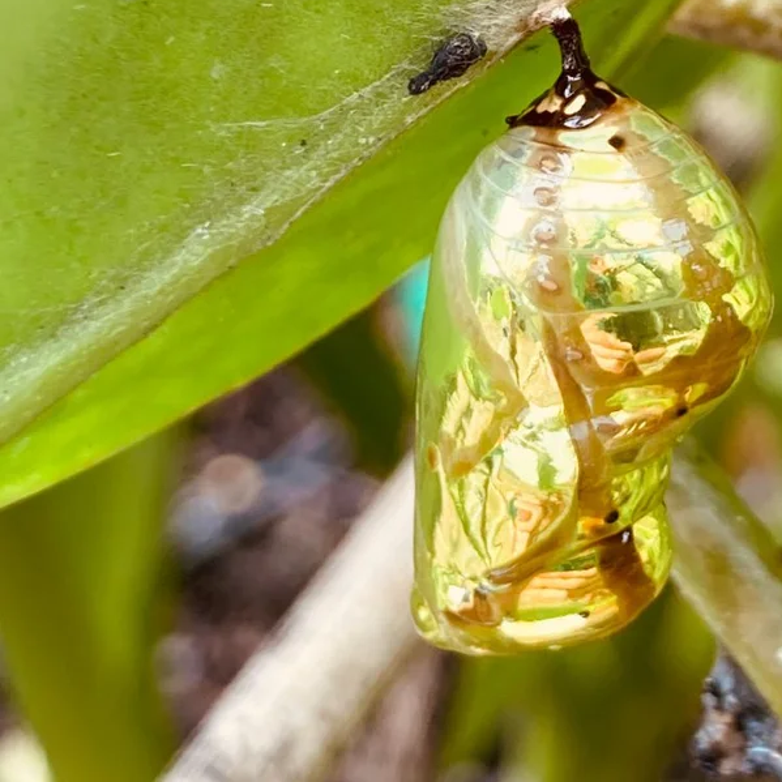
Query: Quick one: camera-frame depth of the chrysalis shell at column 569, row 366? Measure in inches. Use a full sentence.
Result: From where the picture was taken, the chrysalis shell at column 569, row 366 is about 2.2 inches away.
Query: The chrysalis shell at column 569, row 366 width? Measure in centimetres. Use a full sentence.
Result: A gripper closing on the chrysalis shell at column 569, row 366 needs an opening of about 1.0 centimetres.
